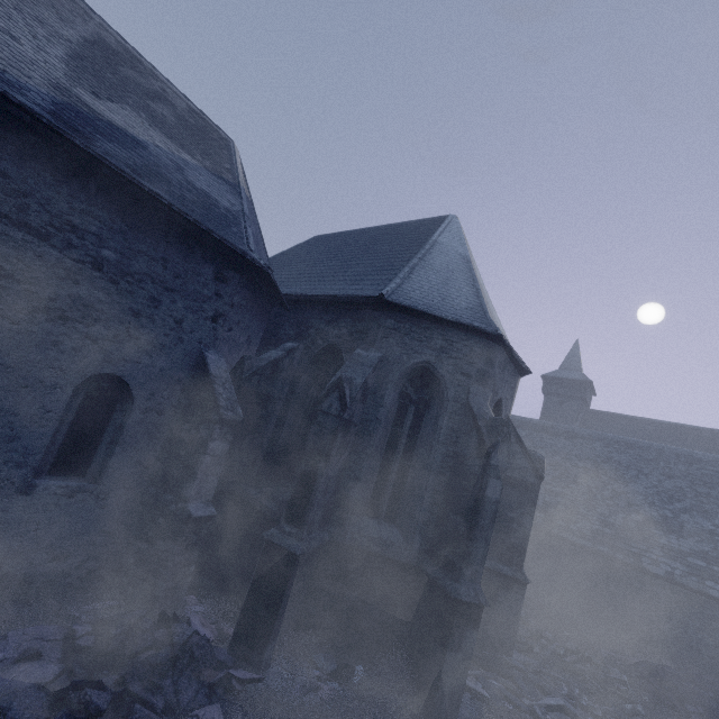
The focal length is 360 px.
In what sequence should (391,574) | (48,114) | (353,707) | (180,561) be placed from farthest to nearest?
(391,574)
(180,561)
(353,707)
(48,114)

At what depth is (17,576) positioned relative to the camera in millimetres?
5754

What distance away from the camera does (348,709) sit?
19.4 feet

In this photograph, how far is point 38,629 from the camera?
16.7 ft

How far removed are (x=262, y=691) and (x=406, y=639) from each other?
2.88 metres

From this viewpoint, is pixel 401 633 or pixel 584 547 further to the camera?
pixel 584 547

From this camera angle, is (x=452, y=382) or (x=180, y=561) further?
(x=452, y=382)

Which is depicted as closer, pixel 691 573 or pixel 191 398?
pixel 191 398

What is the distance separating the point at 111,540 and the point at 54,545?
87cm

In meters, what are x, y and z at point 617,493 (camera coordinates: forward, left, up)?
(17.92, -12.85, -6.69)

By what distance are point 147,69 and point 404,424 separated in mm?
11031

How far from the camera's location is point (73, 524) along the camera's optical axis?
20.5 feet

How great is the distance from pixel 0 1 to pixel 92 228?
4.00 m

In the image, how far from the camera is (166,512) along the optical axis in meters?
6.73

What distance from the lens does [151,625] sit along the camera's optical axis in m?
5.54

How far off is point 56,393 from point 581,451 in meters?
24.3

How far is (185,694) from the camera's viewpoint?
4863 mm

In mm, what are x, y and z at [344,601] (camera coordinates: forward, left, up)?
(6945, 293, -4677)

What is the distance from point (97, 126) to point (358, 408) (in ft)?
22.5

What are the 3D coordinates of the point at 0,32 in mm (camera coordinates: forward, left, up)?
(5523, 5515, 5032)

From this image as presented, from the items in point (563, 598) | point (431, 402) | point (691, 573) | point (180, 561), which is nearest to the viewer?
point (180, 561)

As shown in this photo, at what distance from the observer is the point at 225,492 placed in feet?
27.3

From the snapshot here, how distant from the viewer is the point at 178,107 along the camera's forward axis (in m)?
9.38
